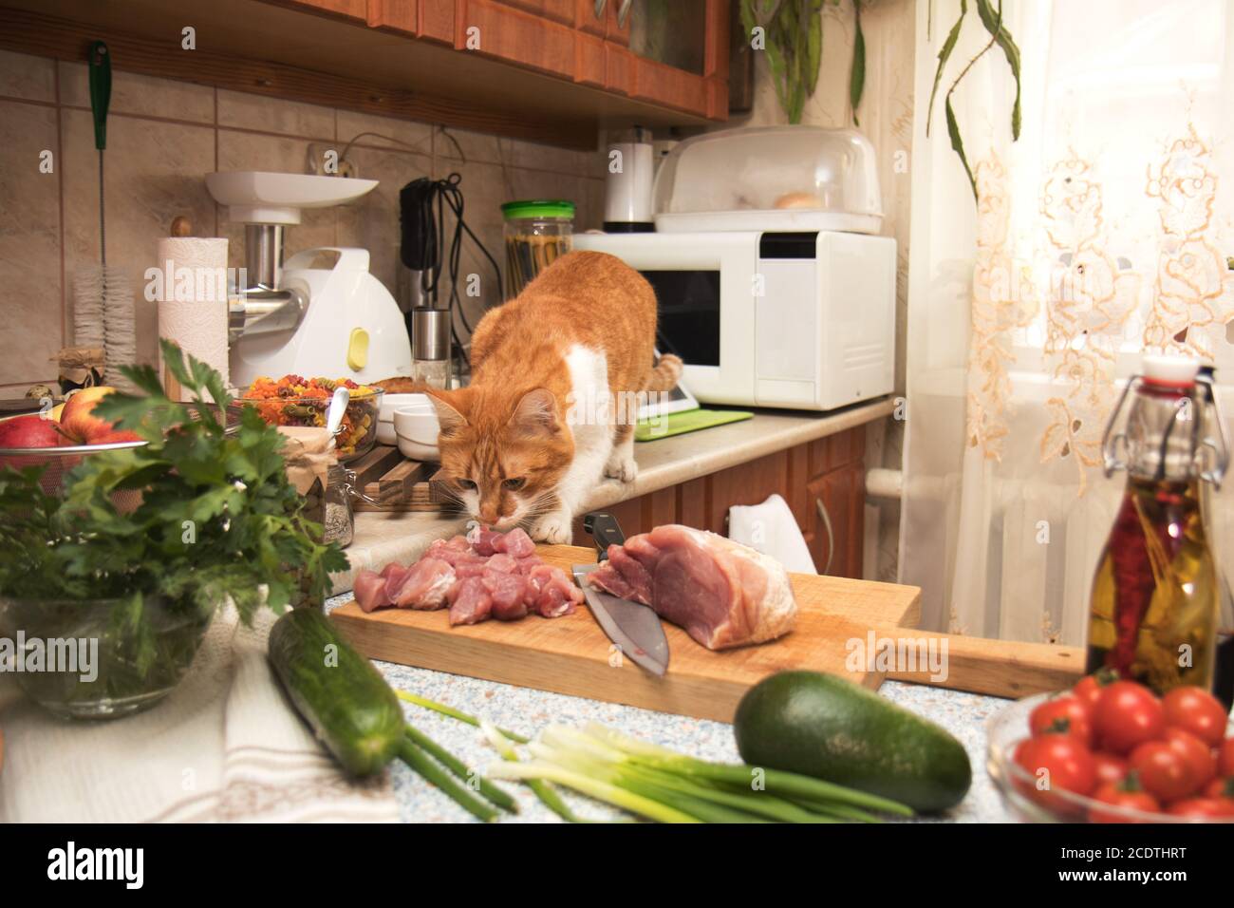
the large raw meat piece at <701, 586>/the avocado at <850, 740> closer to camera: The avocado
